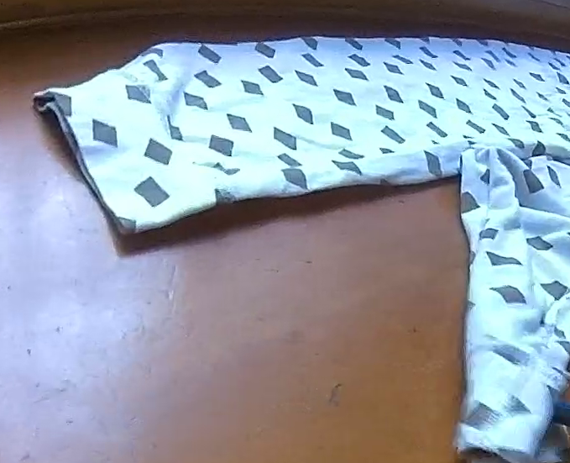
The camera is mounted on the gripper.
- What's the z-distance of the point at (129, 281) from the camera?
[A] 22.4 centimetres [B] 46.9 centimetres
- A
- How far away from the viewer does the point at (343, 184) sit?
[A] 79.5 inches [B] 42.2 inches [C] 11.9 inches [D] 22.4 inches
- C
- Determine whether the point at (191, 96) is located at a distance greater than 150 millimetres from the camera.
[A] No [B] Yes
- B
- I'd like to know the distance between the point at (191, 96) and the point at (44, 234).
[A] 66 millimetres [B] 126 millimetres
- B
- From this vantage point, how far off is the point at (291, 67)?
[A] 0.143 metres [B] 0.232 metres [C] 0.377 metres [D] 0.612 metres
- C
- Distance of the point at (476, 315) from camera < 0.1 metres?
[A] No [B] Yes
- A
